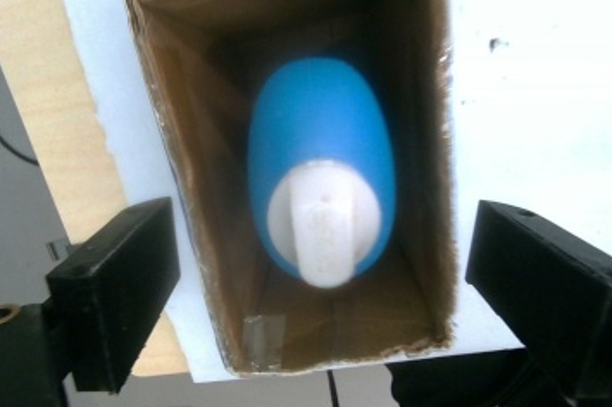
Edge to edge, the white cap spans 0.031 metres.
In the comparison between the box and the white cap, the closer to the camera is the white cap.
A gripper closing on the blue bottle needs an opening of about 0.049 metres.
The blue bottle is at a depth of 0.115 metres.
